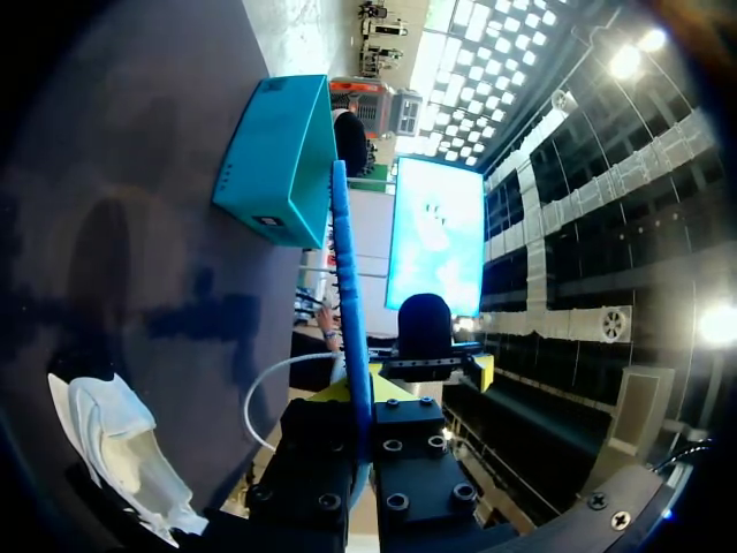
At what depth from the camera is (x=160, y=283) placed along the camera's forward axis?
232mm

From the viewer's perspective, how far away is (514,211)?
17.476 ft

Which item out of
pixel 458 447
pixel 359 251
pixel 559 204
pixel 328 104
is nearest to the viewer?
pixel 328 104

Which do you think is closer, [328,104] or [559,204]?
[328,104]

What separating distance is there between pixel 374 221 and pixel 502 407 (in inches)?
185.11

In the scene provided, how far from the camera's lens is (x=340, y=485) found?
2.05 inches

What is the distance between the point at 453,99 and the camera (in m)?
4.764

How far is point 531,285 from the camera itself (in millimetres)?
4339

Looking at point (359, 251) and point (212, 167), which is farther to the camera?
point (359, 251)

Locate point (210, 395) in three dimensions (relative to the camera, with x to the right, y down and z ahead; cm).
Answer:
(-29.4, 21.4, 35.3)

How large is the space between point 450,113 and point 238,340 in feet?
23.472

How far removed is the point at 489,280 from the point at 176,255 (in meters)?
6.862

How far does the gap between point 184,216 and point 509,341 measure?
6.403 metres

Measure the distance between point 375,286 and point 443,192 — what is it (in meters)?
1.128

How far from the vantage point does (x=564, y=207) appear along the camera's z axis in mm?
3458

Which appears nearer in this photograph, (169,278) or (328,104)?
(169,278)

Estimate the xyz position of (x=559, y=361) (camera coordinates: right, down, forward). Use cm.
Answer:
(379.8, 156.1, 350.6)

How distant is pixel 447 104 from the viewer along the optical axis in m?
4.929

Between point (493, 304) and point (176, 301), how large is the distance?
6.696 metres

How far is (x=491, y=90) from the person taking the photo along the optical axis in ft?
13.751

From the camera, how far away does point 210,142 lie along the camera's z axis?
0.274m

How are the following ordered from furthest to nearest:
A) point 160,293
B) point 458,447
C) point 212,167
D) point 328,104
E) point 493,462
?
point 458,447 > point 493,462 > point 328,104 > point 212,167 > point 160,293

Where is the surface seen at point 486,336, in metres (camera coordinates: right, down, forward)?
(3.362, 1.539, 6.129)
